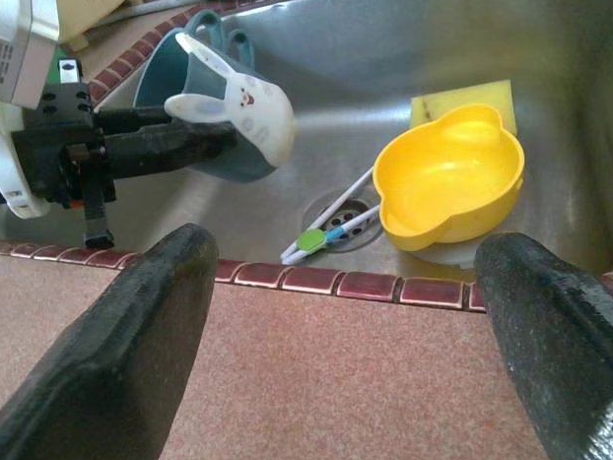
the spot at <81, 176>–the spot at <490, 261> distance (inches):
7.7
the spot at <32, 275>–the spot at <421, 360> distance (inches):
7.2
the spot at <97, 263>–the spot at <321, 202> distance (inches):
10.0
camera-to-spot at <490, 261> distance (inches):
3.7
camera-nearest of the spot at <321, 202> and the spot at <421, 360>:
spot at <421, 360>
